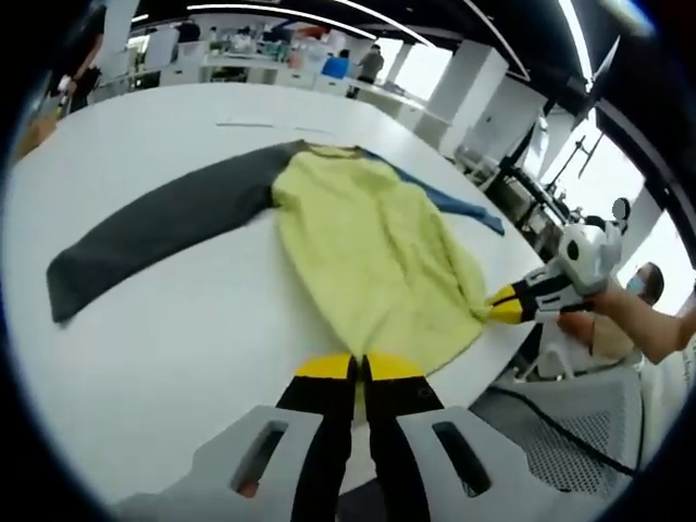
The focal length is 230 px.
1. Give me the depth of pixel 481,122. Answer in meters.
3.782 m
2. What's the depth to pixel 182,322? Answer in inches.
5.2 in
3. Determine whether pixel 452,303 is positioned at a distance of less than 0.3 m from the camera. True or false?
true
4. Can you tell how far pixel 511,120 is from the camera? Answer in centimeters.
324.3 cm
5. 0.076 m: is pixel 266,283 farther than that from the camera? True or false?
true
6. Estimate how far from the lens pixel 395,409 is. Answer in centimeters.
6.6 cm
